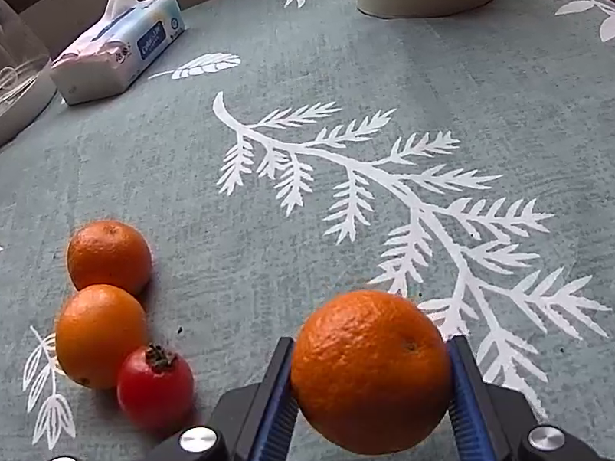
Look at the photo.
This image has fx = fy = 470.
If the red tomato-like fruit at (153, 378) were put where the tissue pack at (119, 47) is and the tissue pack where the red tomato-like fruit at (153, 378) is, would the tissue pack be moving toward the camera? yes
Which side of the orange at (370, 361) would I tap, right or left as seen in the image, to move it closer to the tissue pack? right
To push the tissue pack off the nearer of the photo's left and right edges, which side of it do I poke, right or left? right
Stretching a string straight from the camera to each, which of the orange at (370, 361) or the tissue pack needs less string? the orange
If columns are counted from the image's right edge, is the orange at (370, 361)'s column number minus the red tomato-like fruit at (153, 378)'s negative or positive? negative
